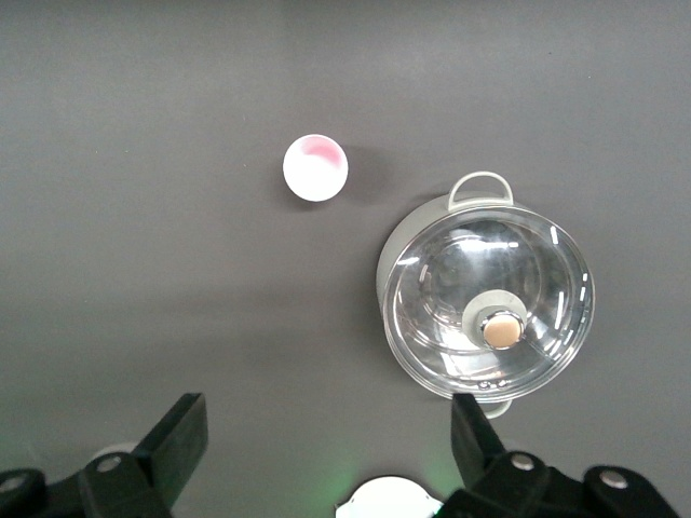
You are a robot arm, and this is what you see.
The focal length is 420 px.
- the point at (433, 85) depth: 53.9 centimetres
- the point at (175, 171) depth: 57.9 centimetres
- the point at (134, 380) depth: 66.6 centimetres
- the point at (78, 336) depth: 64.9 centimetres
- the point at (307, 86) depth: 54.5 centimetres
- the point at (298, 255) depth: 60.5 centimetres
